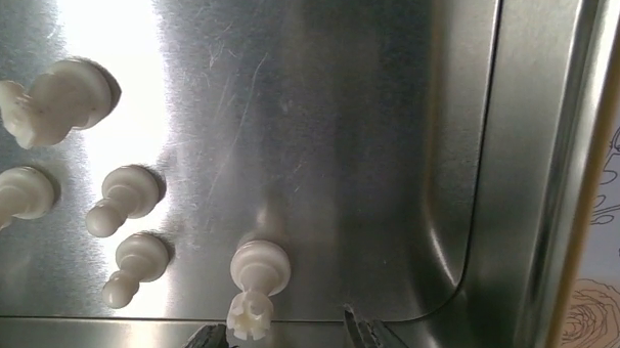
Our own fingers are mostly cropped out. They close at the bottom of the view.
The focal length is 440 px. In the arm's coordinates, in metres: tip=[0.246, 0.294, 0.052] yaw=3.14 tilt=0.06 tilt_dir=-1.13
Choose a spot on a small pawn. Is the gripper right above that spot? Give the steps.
Small pawn: at (141, 253)
Going straight down, the gripper lands at: (299, 253)
Error right in the picture: about -0.046 m
Error up in the picture: about 0.003 m
Picture right, in the arm's axes = (cos(yaw), sin(yaw)) = (cos(3.14), sin(3.14)) = (-1.000, 0.002)
Picture up, in the arm's axes = (-sin(yaw), cos(yaw)) = (-0.002, -1.000)
Move = error right * picture right + error up * picture up = -0.046 * (-1.000, 0.002) + 0.003 * (-0.002, -1.000) = (0.046, -0.003) m
Target = tip + move = (0.246, 0.294) + (0.046, -0.003) = (0.292, 0.291) m
Distance to move = sqrt(0.046^2 + (-0.003)^2) = 0.046 m
Lined up (within 0.02 m)? 0.046 >= 0.02, so no
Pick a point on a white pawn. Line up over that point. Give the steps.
White pawn: at (24, 200)
Going straight down, the gripper lands at: (299, 253)
Error right in the picture: about -0.076 m
Error up in the picture: about 0.021 m
Picture right, in the arm's axes = (cos(yaw), sin(yaw)) = (cos(3.14), sin(3.14)) = (-1.000, 0.002)
Picture up, in the arm's axes = (-sin(yaw), cos(yaw)) = (-0.002, -1.000)
Move = error right * picture right + error up * picture up = -0.076 * (-1.000, 0.002) + 0.021 * (-0.002, -1.000) = (0.076, -0.021) m
Target = tip + move = (0.246, 0.294) + (0.076, -0.021) = (0.322, 0.273) m
Distance to move = sqrt(0.076^2 + (-0.021)^2) = 0.079 m
Already lined up (within 0.02 m)? 0.079 >= 0.02, so no
